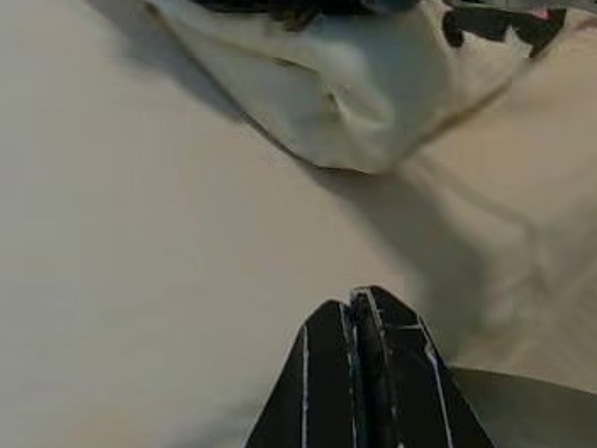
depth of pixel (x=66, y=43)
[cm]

35.6 centimeters.

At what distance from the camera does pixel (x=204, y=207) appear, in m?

0.320 meters.

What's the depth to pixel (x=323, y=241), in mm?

338 millimeters.

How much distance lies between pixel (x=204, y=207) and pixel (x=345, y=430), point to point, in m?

0.251 meters.

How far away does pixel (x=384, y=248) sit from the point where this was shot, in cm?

35.4 centimeters.

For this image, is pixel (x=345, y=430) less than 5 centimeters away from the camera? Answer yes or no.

No.

